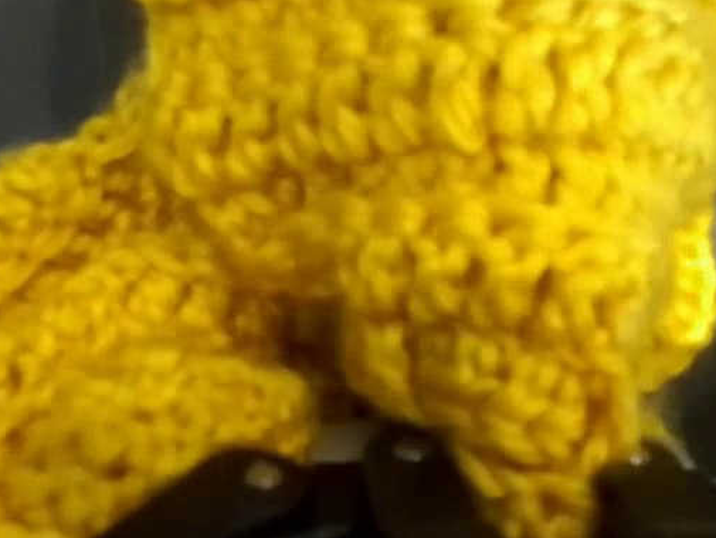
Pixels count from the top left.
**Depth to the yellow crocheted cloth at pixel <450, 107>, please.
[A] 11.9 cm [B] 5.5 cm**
A

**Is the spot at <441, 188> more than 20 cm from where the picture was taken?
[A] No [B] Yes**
A

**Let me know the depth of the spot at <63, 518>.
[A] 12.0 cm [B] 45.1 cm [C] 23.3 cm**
A

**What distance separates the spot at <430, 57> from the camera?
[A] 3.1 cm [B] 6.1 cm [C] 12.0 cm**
C

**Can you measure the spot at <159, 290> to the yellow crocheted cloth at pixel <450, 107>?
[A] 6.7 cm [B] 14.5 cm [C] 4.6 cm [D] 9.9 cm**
C

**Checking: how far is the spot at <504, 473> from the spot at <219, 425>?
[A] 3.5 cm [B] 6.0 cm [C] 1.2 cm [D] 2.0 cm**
A

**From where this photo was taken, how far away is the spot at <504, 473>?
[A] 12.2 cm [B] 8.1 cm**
A

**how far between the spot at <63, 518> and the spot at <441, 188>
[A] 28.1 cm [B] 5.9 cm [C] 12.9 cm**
B

